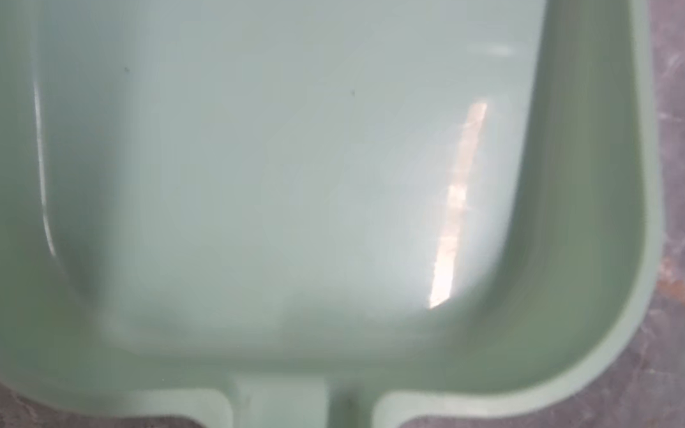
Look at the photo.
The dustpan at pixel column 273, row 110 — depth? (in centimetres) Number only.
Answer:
11.0
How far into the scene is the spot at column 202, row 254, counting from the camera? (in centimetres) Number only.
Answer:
10.8
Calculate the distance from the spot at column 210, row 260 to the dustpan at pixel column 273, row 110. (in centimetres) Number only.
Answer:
3.9
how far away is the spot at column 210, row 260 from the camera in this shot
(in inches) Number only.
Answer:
4.2
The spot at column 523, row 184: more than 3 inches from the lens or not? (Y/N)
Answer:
Y
